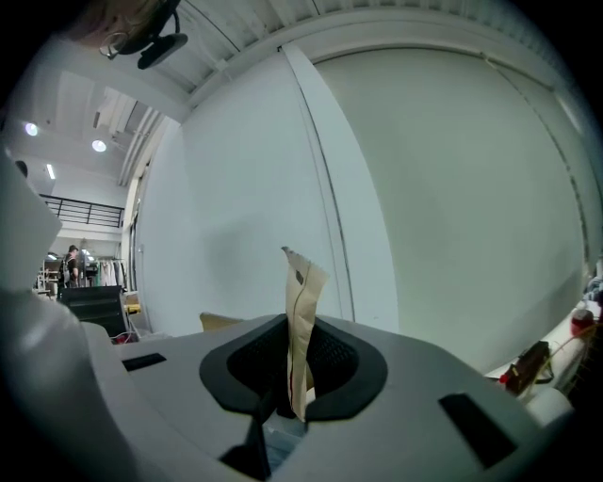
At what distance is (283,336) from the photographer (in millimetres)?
90

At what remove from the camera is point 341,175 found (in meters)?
0.323

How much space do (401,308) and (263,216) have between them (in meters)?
0.461

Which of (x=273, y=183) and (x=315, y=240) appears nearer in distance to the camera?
(x=315, y=240)

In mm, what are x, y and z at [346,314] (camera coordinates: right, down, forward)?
(106, 172, 304)

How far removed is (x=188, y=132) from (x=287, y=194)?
4.133ft

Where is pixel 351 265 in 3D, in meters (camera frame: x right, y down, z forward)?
(0.110, 0.050, 0.295)

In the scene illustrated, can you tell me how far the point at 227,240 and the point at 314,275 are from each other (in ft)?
1.592

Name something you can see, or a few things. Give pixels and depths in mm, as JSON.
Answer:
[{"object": "wrapped toothbrush", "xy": [302, 292], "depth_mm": 84}]

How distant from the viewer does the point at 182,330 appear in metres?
0.617

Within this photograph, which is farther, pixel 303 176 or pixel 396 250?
pixel 303 176

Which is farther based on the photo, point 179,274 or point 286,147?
point 179,274

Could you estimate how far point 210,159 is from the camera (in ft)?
1.971

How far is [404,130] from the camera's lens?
316mm

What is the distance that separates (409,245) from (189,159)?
1.202 metres

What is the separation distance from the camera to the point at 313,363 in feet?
0.273

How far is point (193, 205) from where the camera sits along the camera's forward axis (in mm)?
610

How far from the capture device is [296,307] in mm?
85
